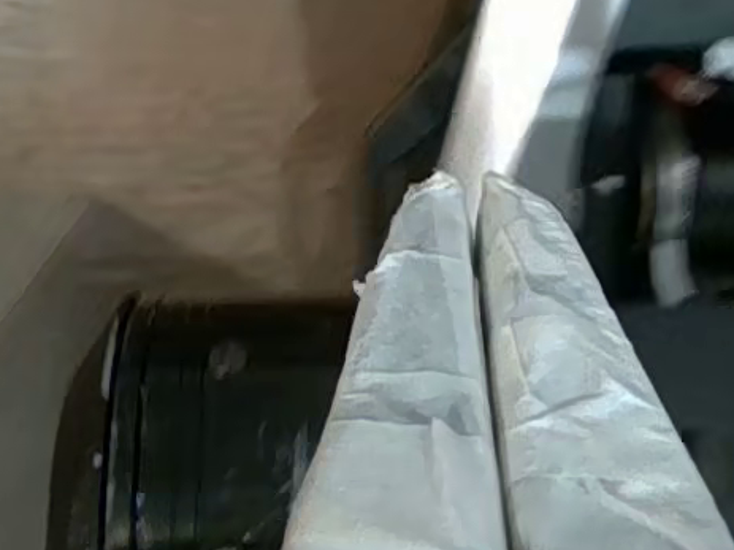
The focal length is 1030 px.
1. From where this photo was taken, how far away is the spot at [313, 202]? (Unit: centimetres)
94.2
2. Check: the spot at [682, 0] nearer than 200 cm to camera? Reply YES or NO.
YES
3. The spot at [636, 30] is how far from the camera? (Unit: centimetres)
66.4
